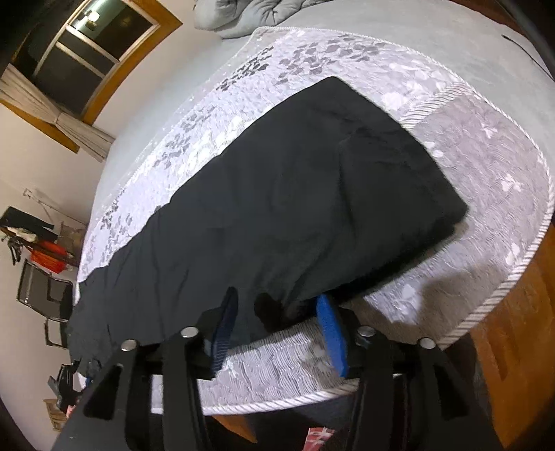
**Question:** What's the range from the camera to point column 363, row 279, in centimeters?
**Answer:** 11.7 cm or so.

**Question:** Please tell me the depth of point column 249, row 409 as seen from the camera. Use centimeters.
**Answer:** Approximately 14.6 cm.

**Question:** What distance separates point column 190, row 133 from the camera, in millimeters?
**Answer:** 378 mm.

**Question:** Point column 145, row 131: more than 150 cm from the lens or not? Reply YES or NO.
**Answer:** NO

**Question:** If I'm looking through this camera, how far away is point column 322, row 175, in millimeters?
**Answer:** Depth: 145 mm.

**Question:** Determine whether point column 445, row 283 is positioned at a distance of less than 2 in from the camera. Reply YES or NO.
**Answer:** NO

